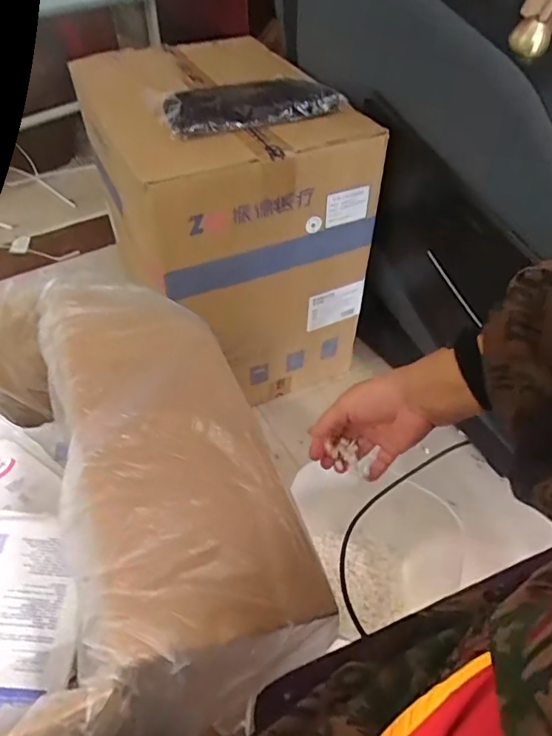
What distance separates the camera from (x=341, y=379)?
49.75 inches

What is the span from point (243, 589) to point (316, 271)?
2.329 ft

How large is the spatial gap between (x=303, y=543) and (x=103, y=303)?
33.4cm

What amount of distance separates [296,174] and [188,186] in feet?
0.59

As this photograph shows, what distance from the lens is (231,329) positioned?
1012 millimetres

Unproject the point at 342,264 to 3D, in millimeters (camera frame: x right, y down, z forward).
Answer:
(131, -202, 1019)

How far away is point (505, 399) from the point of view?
40.1cm

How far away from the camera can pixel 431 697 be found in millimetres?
286

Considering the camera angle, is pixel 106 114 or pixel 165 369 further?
pixel 106 114

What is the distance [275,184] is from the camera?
2.692 ft

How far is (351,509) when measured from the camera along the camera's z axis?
89.4 centimetres

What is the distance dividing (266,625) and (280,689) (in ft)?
0.25

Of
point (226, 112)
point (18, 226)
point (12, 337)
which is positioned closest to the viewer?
point (12, 337)

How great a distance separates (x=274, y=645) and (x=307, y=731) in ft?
0.22

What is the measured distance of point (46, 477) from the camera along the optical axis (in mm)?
587

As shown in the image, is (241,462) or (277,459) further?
(277,459)

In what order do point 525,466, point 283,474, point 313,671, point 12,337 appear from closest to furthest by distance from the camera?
point 525,466 < point 313,671 < point 12,337 < point 283,474

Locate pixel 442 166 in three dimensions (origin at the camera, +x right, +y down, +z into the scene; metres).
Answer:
(0.262, -0.319, 0.822)

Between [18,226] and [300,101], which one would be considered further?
[18,226]

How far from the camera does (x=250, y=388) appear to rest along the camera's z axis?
45.53 inches

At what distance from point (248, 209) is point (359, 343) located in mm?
638

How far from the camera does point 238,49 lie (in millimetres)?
1203

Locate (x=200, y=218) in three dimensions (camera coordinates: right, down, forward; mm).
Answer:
(-117, -231, 808)
